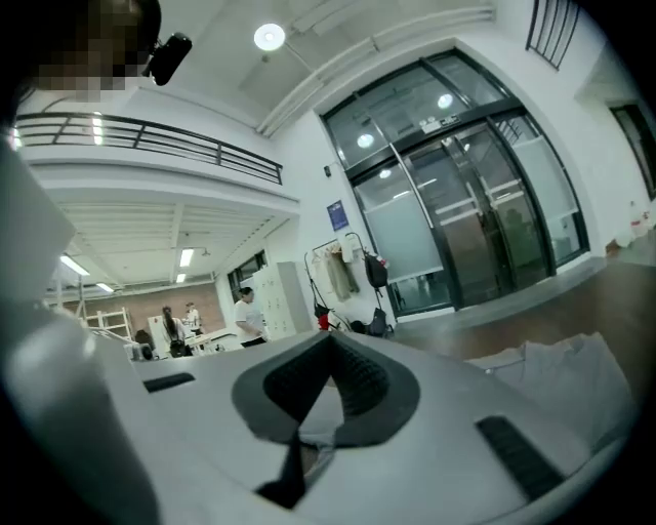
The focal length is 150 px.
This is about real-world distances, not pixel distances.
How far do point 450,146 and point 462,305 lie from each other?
7.485ft

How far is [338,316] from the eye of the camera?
6.769ft

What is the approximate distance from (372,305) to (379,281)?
564 mm

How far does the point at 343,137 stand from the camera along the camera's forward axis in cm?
259.6

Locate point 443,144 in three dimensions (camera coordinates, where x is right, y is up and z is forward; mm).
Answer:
(1656, 1656, 1655)

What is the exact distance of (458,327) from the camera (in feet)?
4.565

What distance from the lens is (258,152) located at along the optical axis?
2.726m

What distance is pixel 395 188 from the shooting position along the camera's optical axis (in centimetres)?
220.0

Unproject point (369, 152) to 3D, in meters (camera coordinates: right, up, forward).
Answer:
(0.684, 1.822, 2.344)

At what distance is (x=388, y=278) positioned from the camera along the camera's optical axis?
236.6cm

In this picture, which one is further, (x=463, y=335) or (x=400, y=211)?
(x=400, y=211)

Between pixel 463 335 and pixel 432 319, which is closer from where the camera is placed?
pixel 463 335

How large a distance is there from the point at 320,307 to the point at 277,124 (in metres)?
3.995

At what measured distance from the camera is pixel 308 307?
2.889 m

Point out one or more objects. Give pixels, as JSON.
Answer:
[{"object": "shirt", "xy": [574, 379]}]

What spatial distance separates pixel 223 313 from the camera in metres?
5.723

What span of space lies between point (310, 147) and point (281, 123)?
1.222 meters

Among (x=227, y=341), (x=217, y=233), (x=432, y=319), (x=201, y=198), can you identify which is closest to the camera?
(x=201, y=198)
